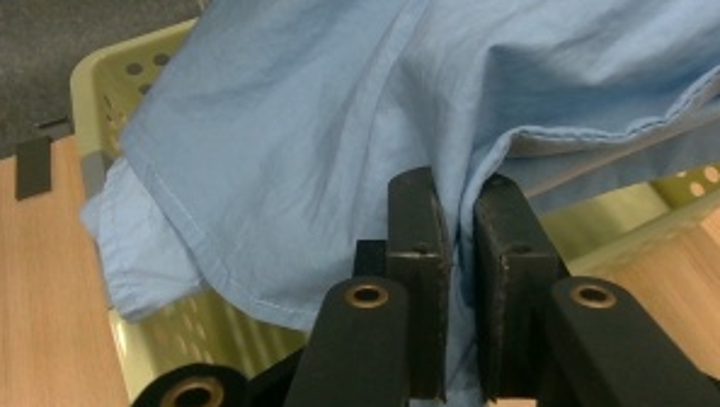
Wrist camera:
What's the camera depth reading for the surface at [8, 112], in millimetres? Digits only. Answer: 1222
How much distance separates the camera from the surface at [498, 313], in millimetres? Digits only. Answer: 76
Please tell me the depth of the surface at [343, 335] as seen from the camera. Use millimetres. Digits only. Answer: 63
Which is more close to camera, the cloth at pixel [471, 30] or the basket at pixel [180, 340]? Answer: cloth
What's the range from the camera to the surface at [18, 253], in millimetres? Digits only. Answer: 323
